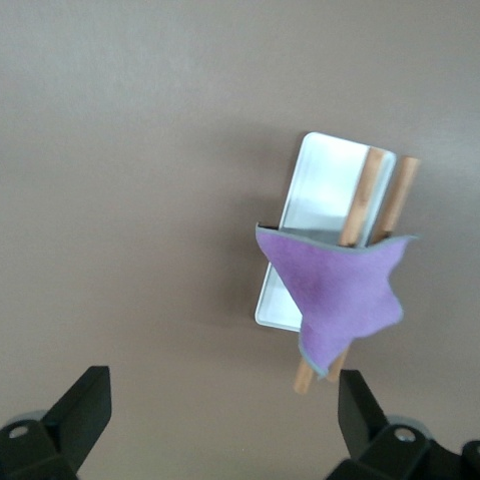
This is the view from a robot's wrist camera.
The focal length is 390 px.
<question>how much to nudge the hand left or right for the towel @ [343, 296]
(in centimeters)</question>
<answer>right 9.1 cm</answer>
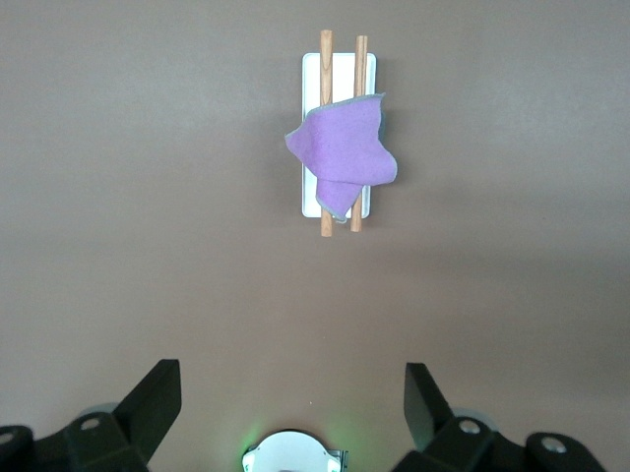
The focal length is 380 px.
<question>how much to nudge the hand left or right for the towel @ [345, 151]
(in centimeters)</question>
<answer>right 4.2 cm</answer>
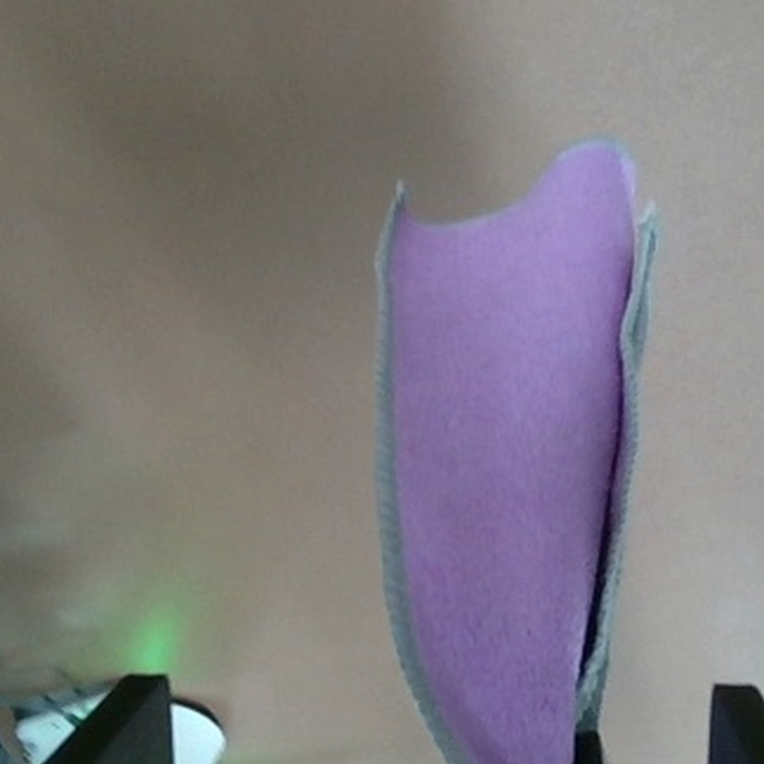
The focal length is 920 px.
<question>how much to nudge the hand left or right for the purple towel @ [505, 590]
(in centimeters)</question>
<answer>right 1.1 cm</answer>
